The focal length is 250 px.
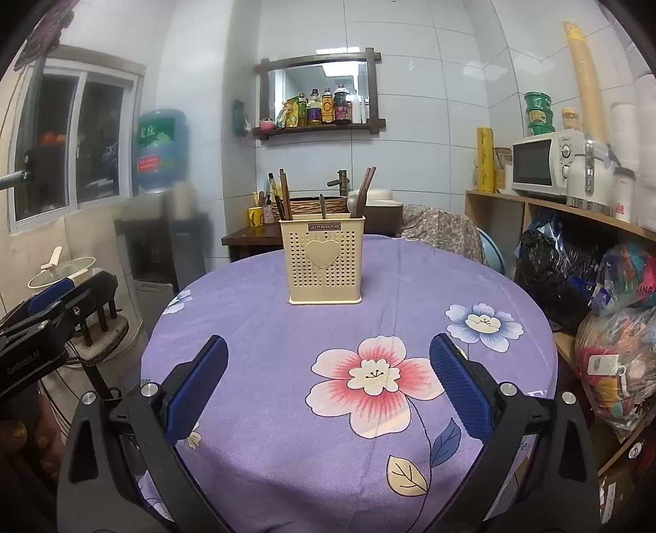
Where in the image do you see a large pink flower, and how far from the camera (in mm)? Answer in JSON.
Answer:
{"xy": [372, 375], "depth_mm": 277}

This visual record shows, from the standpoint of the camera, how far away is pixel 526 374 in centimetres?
22.8

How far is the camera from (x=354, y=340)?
1.142 ft

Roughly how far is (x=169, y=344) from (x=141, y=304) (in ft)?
3.383

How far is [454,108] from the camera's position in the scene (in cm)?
116.4

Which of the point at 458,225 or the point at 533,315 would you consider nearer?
the point at 533,315

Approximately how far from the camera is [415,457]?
0.162 metres

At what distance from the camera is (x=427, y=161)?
1.303 metres

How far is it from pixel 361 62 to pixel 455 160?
0.829 metres

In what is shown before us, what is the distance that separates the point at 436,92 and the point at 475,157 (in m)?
0.462

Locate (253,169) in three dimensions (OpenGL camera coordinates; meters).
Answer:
(-0.458, 0.581, -1.423)

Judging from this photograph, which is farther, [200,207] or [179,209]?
[200,207]

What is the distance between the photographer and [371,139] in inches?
51.69

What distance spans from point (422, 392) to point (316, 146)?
141.2 cm

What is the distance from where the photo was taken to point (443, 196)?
1.351 metres

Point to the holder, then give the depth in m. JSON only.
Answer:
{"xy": [324, 261], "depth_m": 0.429}

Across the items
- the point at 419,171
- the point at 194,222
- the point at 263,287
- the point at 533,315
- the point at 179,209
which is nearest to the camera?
the point at 533,315

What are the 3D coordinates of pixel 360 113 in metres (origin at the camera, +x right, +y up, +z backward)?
(0.172, 0.831, -1.205)

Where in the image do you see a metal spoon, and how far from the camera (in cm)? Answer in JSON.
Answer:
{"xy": [354, 202], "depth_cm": 44.6}

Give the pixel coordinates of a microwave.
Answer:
[541, 164]

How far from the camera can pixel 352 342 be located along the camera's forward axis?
344mm
